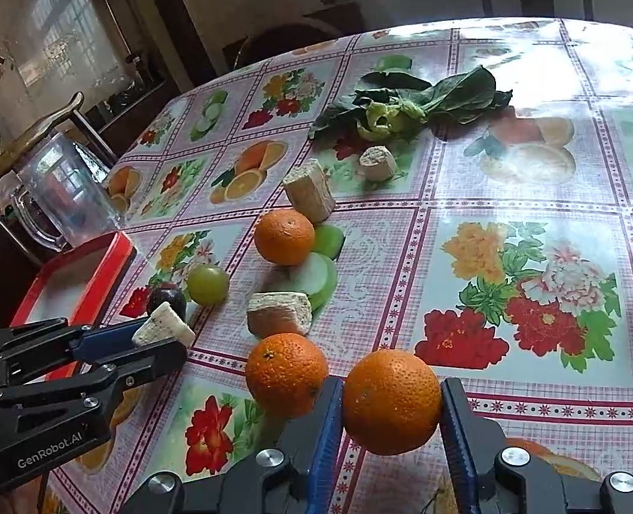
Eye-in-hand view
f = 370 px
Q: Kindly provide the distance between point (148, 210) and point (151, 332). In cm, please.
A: 26.8 centimetres
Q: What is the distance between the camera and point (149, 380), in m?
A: 0.167 metres
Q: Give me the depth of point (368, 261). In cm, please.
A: 20.3 centimetres
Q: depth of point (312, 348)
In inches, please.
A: 5.8 inches
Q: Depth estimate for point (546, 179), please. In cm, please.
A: 18.9 centimetres
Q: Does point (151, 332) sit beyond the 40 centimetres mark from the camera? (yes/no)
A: No
